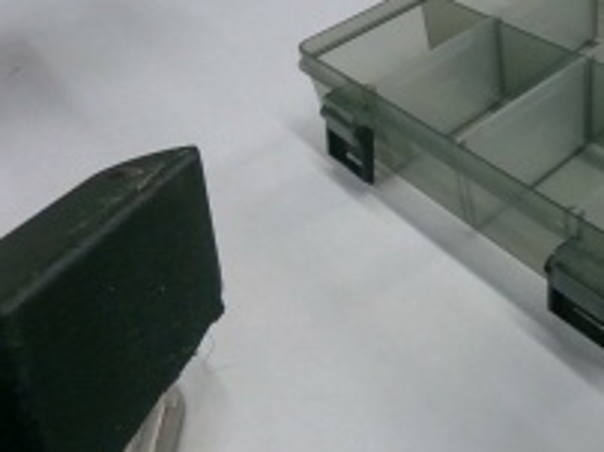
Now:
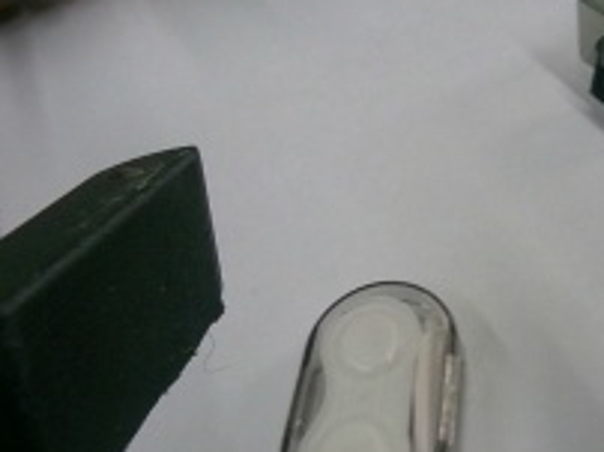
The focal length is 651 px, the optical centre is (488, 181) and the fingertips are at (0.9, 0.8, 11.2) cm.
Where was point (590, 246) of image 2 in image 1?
[314, 288]
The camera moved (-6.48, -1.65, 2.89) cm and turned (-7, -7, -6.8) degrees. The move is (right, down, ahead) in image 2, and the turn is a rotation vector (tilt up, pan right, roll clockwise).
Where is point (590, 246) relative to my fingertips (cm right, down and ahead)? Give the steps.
Match in image 1: (314, 288)
Lens distortion: small
Corrected for the turn = (314, 288) rotated by (7, 7, 6.8) degrees = (392, 190)
Parallax in x = 392 - 590 = -198 px
Pixels from centre = 392 - 488 = -96 px
Depth = (focal length * move right - pixels from centre * move ahead) / parallax = (651 * (-6.48) - (-96) * 2.89) / (-198) = (-4218.48 - (-277.44)) / (-198) = -3941.04 / (-198) = 19.9 cm
Right of the camera = (x - centre x) * depth / focal length = (590 - 488) * 19.9 / 651 = 3.1 cm
Down from the camera = (y - centre y) * depth / focal length = (246 - 181) * 19.9 / 651 = 2.0 cm
From the fingertips = (right, down, depth) - fingertips = (3.1, 2.0, 19.9) - (0.9, 0.8, 11.2) = (2.2, 1.2, 8.7) cm
Would closing now pinch that exact spot? no
